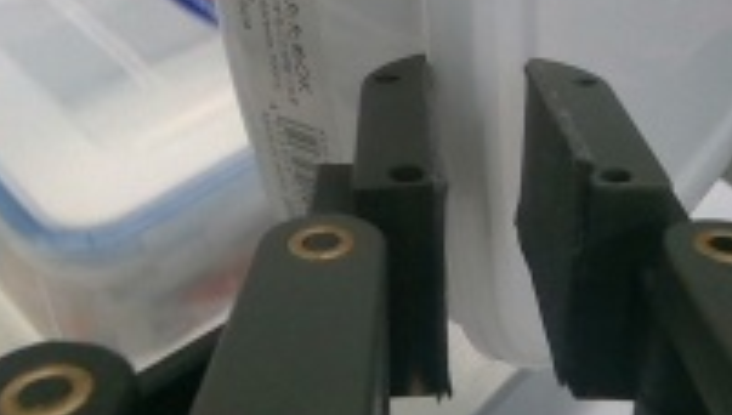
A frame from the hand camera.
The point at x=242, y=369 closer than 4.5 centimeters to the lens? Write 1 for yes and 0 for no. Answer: 0
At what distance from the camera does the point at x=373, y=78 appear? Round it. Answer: Roughly 11 centimeters
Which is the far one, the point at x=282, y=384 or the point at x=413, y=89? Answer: The point at x=413, y=89
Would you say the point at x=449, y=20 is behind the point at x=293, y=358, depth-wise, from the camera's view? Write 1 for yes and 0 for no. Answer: 1
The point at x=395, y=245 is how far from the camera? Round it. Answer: Roughly 9 centimeters
